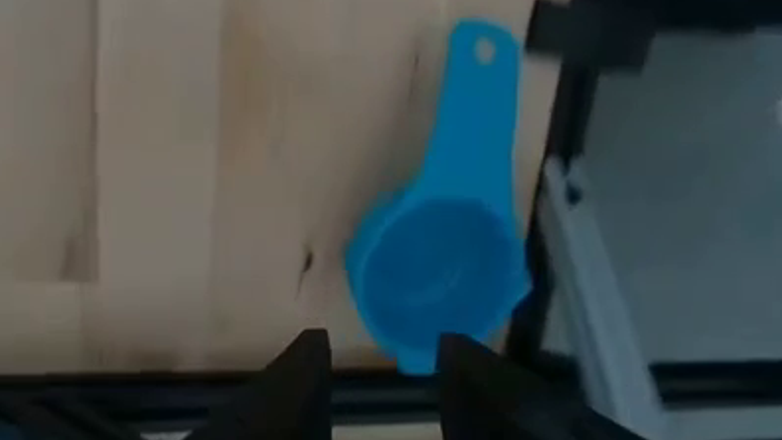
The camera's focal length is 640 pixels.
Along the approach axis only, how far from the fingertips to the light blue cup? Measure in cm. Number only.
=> 15.9
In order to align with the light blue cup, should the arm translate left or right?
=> right
